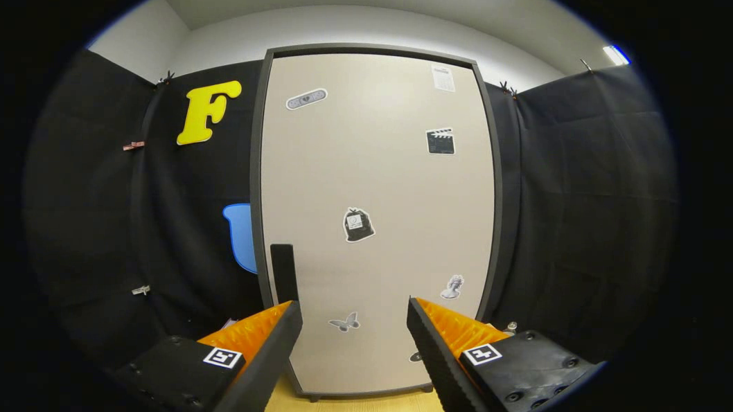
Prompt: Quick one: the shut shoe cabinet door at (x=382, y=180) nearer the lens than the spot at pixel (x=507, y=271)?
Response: Yes.

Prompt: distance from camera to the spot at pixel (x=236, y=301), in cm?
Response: It's about 67.9 cm away.

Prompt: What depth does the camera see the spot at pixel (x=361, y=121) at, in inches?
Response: Somewhere near 12.5 in.

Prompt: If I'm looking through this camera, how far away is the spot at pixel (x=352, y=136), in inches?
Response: It's 12.5 in away.

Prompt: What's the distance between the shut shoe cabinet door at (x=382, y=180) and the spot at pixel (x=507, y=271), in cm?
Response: It comes to 101.8 cm.

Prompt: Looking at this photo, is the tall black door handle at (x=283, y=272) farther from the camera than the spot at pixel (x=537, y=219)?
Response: No.

